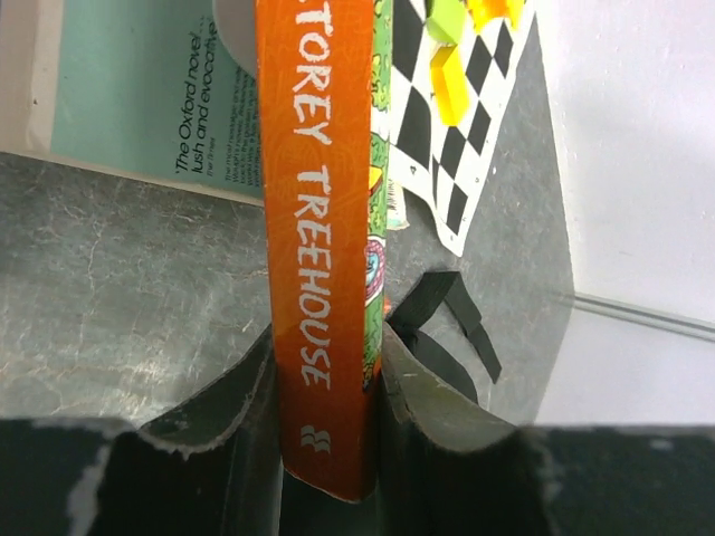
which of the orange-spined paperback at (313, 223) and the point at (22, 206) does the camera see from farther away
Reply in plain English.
Between the orange-spined paperback at (313, 223) and the point at (22, 206), the more distant from the lens is the point at (22, 206).
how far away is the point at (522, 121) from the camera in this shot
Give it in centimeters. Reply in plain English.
In this image, the depth of the point at (522, 121) is roughly 50.9 cm.
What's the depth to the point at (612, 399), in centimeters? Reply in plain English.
In this image, the depth of the point at (612, 399) is roughly 94.4 cm.
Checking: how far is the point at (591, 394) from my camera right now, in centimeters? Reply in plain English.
From the viewpoint of this photo, the point at (591, 394) is 96.1 cm away.
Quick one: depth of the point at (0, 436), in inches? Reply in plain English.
Measured from the camera, the point at (0, 436) is 1.2 in away.
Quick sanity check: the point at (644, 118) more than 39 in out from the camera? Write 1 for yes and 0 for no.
0
